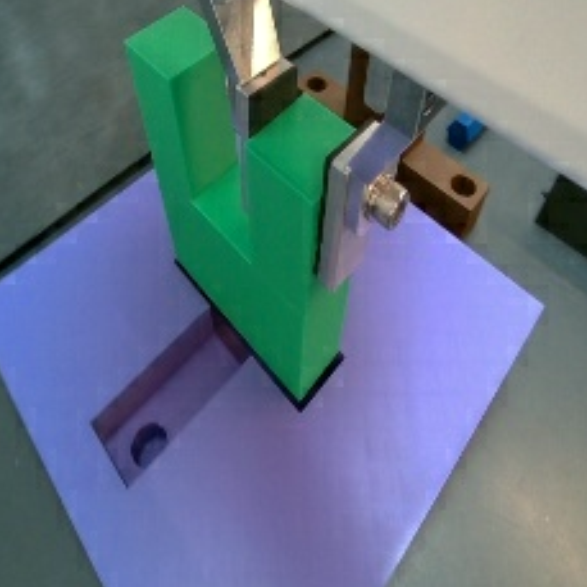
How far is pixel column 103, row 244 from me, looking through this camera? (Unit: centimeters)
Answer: 24.0 cm.
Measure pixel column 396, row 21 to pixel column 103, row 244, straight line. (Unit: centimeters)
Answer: 21.7 cm.
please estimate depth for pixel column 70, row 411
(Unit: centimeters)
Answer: 18.9 cm.
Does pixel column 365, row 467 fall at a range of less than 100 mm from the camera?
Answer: No.
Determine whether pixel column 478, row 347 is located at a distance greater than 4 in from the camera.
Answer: Yes.
